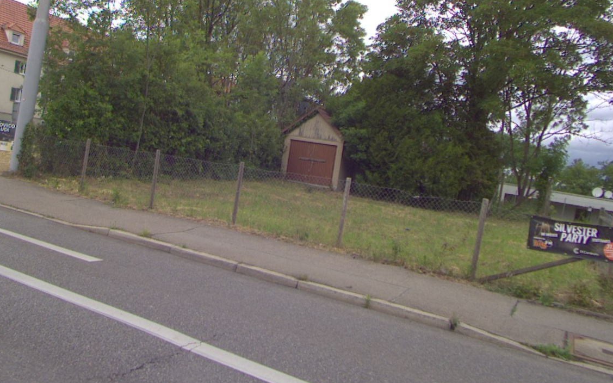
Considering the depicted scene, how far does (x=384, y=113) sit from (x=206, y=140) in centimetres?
915

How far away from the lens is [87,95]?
15.2 m

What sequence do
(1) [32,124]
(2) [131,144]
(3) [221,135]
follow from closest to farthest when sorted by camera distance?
(1) [32,124] → (2) [131,144] → (3) [221,135]

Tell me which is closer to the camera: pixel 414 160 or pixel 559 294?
pixel 559 294

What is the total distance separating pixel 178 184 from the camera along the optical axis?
1776cm

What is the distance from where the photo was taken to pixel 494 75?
80.4 feet

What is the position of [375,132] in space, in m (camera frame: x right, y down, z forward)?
(3.08, -2.64, 25.30)

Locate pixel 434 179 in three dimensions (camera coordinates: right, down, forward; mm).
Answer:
(5792, -556, 25676)

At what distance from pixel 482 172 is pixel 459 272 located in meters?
17.3

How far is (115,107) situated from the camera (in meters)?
16.6

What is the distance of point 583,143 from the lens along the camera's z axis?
3856cm

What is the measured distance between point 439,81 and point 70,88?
748 inches

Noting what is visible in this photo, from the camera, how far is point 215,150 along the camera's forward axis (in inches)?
802

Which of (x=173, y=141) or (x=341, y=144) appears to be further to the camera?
(x=341, y=144)

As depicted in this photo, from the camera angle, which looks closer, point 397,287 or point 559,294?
point 397,287

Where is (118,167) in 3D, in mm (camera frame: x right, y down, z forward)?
(-5973, -707, 16424)

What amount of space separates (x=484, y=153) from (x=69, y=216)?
20.8 metres

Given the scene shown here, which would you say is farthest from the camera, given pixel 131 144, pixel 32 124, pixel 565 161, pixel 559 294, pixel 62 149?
pixel 565 161

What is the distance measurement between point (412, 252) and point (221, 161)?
11.8 meters

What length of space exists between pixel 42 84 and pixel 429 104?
17.6m

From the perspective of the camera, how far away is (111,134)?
51.6ft

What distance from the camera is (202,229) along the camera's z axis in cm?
1036

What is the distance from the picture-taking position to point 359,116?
2548cm
